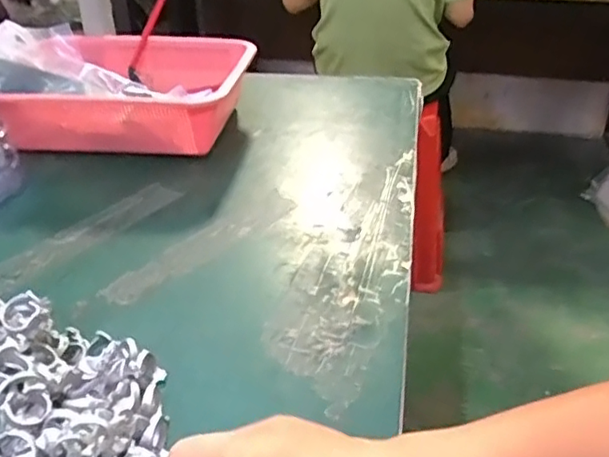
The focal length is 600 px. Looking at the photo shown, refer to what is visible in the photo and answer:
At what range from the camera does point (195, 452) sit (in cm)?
28.2

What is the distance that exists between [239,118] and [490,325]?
944 millimetres

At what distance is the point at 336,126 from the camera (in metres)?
0.746

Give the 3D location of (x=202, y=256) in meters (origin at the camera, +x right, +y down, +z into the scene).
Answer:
(-0.087, 0.024, 0.519)

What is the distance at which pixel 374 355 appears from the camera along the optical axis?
0.416 m

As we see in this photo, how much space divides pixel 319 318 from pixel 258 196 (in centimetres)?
20.7

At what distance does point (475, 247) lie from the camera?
1712mm

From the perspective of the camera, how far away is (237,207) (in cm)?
59.5

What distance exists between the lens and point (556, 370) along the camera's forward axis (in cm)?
134.3

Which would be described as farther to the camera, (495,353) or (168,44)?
(495,353)

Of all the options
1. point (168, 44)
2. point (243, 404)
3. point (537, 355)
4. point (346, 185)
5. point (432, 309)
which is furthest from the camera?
point (432, 309)

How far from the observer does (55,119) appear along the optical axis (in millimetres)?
644

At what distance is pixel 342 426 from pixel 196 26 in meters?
2.022

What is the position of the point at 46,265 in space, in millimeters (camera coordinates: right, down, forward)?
(-218, 31, 521)

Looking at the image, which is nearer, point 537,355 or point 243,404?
point 243,404

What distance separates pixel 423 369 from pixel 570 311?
465 millimetres

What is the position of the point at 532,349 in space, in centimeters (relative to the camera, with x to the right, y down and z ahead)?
(54.9, 29.1, 140.8)

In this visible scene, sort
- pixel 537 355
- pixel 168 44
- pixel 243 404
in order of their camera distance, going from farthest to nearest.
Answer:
pixel 537 355 → pixel 168 44 → pixel 243 404

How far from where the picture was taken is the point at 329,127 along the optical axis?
2.432 ft

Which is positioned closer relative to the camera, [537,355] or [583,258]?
[537,355]

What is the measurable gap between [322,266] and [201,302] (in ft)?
0.337

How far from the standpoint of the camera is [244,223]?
56.1 centimetres

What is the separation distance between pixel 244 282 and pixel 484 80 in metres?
1.873
